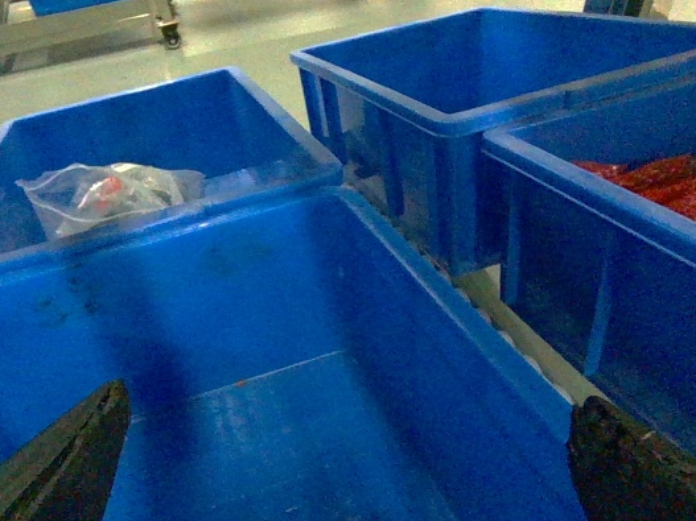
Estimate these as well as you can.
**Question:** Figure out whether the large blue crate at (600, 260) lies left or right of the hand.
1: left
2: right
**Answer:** 2

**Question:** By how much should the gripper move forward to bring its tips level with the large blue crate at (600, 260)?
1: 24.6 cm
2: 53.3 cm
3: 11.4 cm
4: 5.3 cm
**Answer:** 1

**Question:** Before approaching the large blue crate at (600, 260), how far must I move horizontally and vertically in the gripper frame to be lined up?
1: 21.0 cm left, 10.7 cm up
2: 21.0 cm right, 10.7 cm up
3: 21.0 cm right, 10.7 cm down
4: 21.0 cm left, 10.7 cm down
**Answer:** 3

